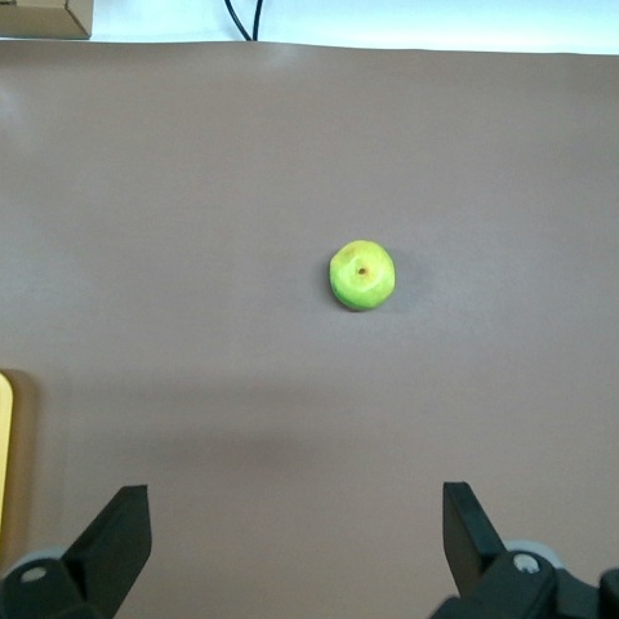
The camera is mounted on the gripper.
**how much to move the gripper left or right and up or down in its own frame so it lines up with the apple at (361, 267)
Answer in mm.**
52 millimeters right and 62 millimeters up

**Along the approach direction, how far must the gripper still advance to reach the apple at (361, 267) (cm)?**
41.9 centimeters

